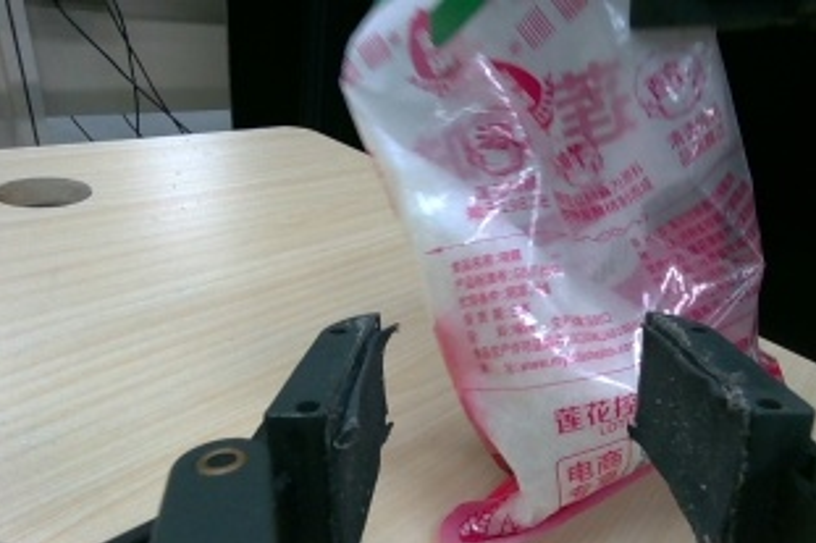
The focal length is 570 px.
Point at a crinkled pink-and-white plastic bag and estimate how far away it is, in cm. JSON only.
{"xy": [570, 237], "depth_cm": 17.3}
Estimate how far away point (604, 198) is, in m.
0.173
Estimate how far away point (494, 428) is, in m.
0.170
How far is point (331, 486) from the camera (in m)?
0.072
